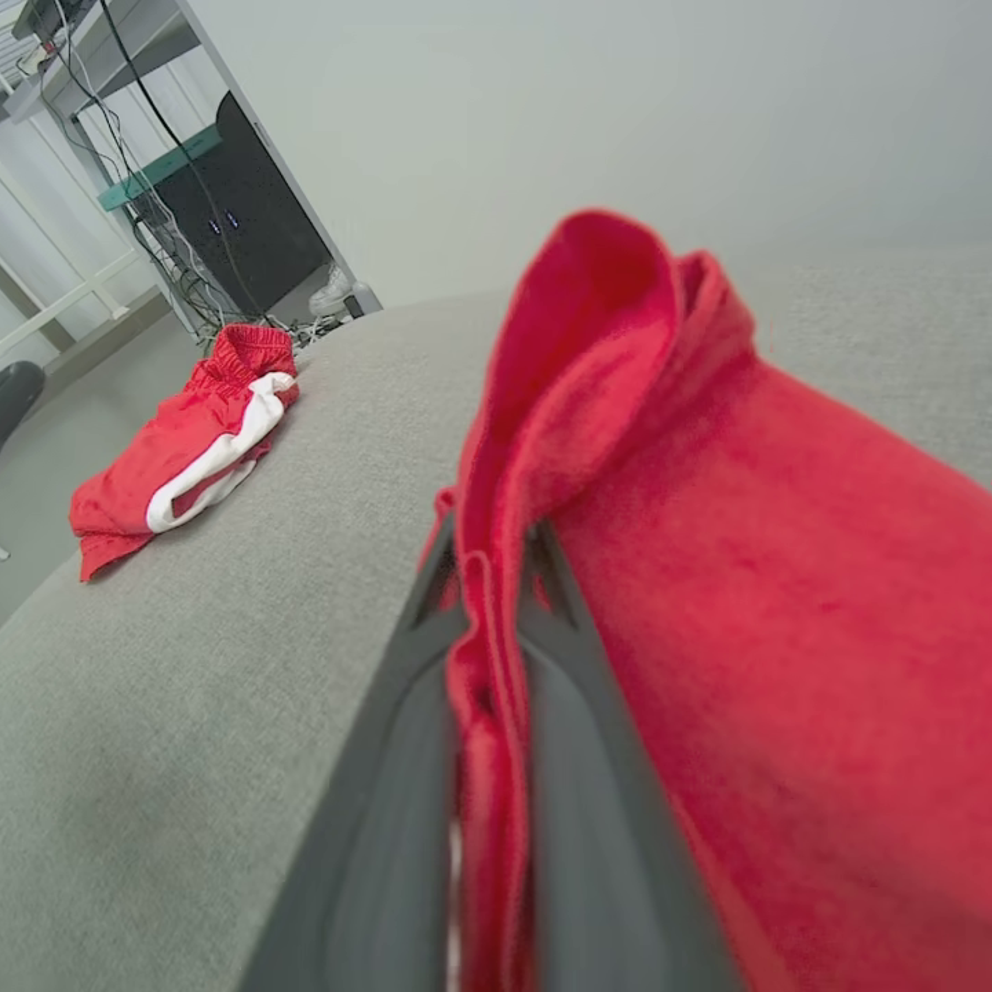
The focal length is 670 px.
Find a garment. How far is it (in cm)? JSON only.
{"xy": [183, 463], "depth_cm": 41.2}
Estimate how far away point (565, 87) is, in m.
0.646
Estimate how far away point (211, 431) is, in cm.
43.2
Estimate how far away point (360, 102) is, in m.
0.809
